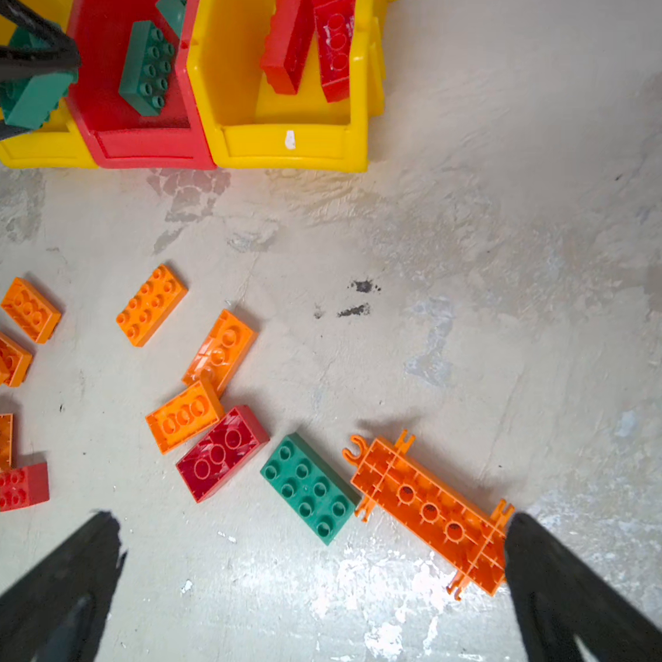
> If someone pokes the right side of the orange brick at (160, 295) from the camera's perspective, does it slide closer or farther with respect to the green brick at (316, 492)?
Farther.
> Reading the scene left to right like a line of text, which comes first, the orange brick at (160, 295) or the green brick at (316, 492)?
The orange brick.
